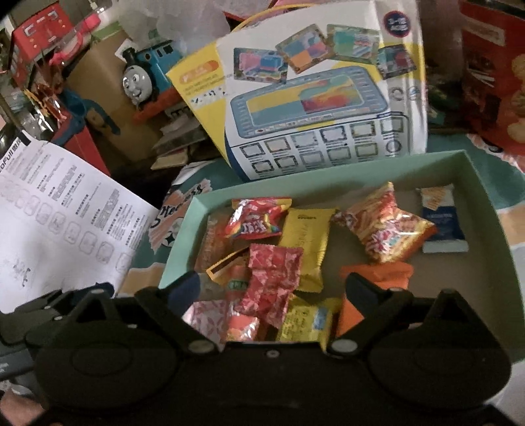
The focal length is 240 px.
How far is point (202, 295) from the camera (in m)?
0.291
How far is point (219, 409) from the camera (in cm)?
3.6
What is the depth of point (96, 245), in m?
0.397
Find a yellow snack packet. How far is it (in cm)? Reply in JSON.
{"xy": [307, 226], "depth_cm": 28.3}
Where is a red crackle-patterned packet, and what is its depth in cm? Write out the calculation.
Location: (276, 266)
Opposite edges: (251, 278), (294, 289)
Span in the image = sqrt((294 - 251)**2 + (289 - 278)**2) = 44 px
Actual span ~ 4.5 cm
Depth = focal length * actual span / span in the image = 240 * 4.5 / 44 = 24.5 cm
